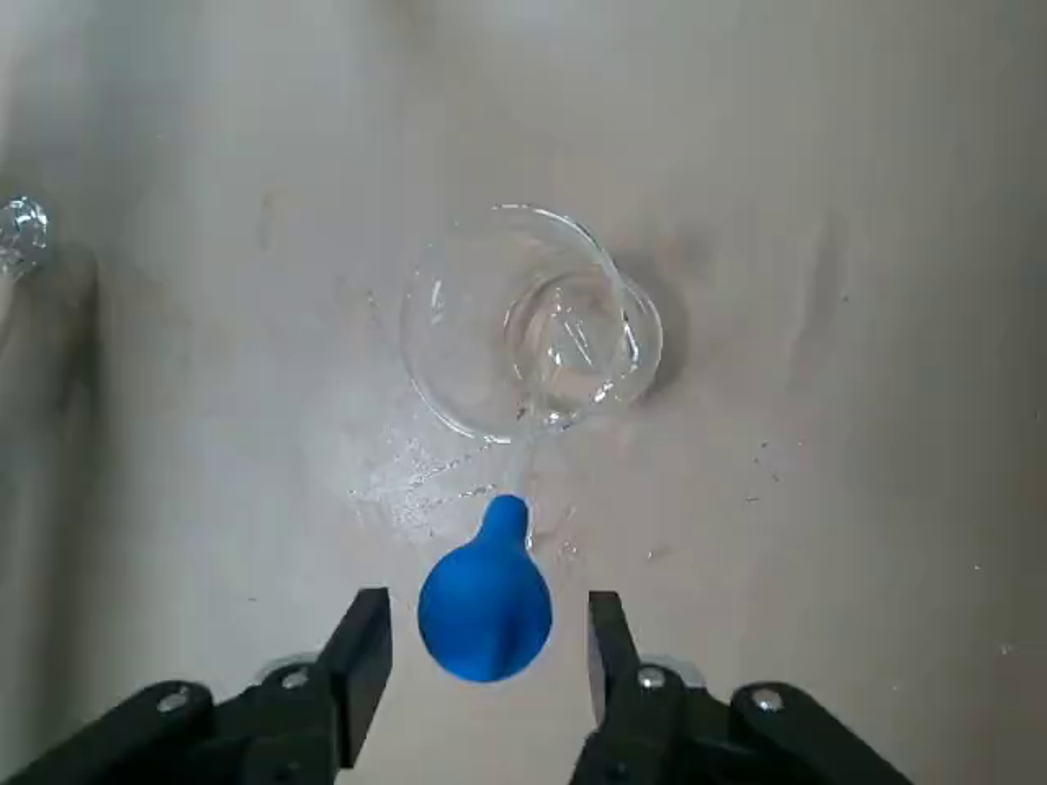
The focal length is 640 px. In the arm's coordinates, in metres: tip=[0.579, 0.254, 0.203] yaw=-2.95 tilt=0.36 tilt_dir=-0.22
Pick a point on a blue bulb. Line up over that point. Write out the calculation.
Blue bulb: at (485, 609)
Where the gripper would land: (490, 617)
Offset right in the image ≈ 0.002 m
Offset up in the image ≈ 0.005 m
Image right, in the arm's axes = (cos(yaw), sin(yaw)) = (cos(-2.95), sin(-2.95)) = (-0.982, -0.190)
Image up, in the arm's axes = (-sin(yaw), cos(yaw)) = (0.190, -0.982)
Move = offset right * image right + offset up * image up = 0.002 * (-0.982, -0.190) + 0.005 * (0.190, -0.982) = (-0.001, -0.005) m
Target = tip + move = (0.579, 0.254) + (-0.001, -0.005) = (0.578, 0.249) m
Length of the move = sqrt((-0.001)^2 + (-0.005)^2) = 0.005 m
Lined up before moving (within 0.02 m)? 0.005 < 0.02, so yes
